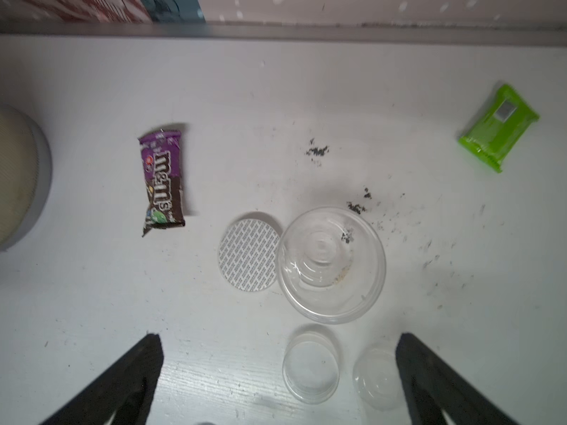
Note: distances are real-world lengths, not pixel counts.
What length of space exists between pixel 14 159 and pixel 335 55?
0.43 metres

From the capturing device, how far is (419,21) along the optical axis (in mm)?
321

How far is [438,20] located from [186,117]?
1.175 feet

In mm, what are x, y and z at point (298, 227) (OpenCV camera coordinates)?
(19, 17, 299)

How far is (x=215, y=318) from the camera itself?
300 millimetres

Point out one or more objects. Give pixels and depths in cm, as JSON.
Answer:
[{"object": "wide jar", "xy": [331, 264], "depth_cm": 29.2}, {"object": "green packet", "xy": [498, 127], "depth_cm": 27.4}]

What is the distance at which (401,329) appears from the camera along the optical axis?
0.917 ft

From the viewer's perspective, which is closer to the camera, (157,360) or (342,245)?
(157,360)

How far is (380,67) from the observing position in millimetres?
306

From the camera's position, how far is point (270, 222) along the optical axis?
303 millimetres

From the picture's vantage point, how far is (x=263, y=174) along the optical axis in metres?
0.31

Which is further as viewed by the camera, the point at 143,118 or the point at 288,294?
the point at 143,118

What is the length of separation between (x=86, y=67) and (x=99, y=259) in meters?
0.27

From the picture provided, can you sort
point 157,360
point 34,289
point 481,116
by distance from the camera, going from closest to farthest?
point 157,360 → point 481,116 → point 34,289

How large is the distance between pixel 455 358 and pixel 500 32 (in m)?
0.38

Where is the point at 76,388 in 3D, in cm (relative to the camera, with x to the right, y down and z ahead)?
(-27.2, 21.5, 31.0)

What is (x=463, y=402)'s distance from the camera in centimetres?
6.5

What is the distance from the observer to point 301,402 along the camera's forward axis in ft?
0.93
